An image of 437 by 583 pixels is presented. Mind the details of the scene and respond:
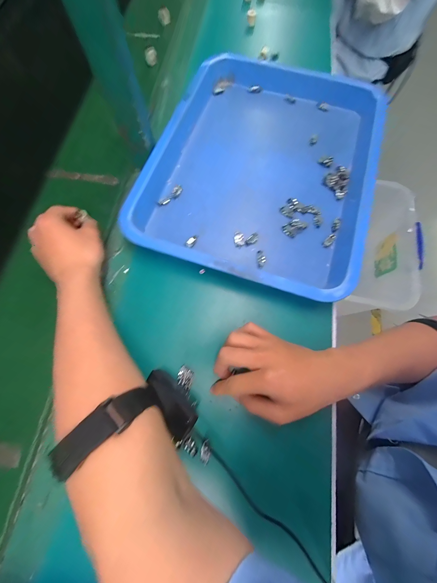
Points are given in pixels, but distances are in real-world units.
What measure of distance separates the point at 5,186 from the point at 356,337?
135.9 centimetres

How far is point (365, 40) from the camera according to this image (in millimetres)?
727

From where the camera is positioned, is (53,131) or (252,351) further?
(53,131)

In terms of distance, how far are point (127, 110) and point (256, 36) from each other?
0.62 metres

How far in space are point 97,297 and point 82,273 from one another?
3.3 centimetres

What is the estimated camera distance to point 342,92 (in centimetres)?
41.8

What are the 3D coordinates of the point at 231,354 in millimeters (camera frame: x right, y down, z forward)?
(15, 72, 256)

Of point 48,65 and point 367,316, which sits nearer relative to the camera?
point 48,65

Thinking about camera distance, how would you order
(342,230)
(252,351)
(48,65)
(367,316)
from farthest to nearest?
(367,316)
(48,65)
(342,230)
(252,351)

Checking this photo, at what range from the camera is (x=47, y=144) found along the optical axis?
0.48 meters

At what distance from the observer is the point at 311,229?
351 mm

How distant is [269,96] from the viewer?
0.45 m

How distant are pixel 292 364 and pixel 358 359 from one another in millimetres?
91

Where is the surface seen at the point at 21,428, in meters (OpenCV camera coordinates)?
(-0.263, 0.182, 0.299)

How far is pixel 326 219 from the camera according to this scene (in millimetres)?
355

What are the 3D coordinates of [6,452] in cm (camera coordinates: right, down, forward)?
(-25.6, 19.4, 27.1)

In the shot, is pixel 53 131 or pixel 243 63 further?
pixel 53 131

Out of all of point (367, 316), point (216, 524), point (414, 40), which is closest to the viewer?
point (216, 524)

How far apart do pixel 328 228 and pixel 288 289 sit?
13.9 centimetres

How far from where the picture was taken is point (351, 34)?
2.387 ft

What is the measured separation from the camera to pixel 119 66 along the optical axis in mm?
255

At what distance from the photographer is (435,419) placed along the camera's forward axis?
215 millimetres

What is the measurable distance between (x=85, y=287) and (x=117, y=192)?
21.6cm
